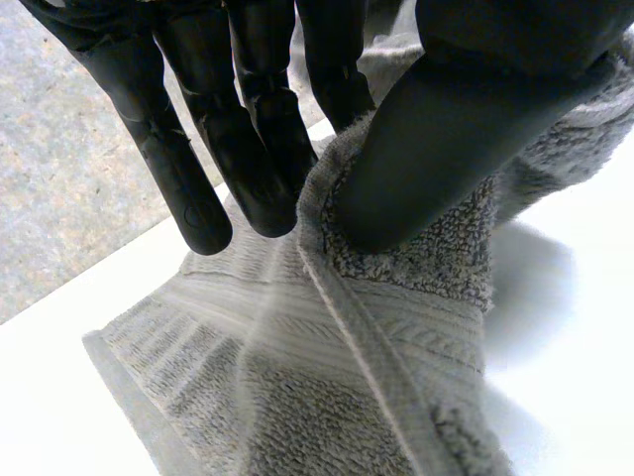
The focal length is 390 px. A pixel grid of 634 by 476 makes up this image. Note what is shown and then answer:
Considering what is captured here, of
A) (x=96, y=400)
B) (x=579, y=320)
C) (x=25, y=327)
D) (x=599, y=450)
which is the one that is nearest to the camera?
(x=599, y=450)

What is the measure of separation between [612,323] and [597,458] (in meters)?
0.11

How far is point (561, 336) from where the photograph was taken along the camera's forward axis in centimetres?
30.1

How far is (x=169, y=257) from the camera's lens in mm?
591

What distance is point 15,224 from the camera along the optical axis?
597 millimetres

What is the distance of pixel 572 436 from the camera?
24.6cm

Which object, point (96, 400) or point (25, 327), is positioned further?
point (25, 327)

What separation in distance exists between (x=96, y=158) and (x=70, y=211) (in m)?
0.10

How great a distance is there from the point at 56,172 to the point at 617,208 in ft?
2.47

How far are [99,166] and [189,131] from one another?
0.525ft

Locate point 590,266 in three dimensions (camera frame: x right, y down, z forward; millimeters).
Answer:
(244, 22, 344)

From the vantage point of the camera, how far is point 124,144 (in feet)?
2.12

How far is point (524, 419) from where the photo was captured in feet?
0.87

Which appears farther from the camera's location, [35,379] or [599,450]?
[35,379]

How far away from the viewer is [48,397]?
428 millimetres

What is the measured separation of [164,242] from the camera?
638 mm

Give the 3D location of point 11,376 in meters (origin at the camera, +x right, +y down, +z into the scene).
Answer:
(-0.375, 0.165, 0.472)

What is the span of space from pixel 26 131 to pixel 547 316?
722 mm

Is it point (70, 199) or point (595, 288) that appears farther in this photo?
point (70, 199)

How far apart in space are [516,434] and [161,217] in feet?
2.06

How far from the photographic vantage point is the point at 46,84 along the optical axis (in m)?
0.58

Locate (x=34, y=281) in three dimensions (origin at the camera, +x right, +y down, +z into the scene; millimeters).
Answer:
(-458, 64, 622)

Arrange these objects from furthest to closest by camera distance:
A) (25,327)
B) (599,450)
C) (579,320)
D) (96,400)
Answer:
(25,327) → (96,400) → (579,320) → (599,450)
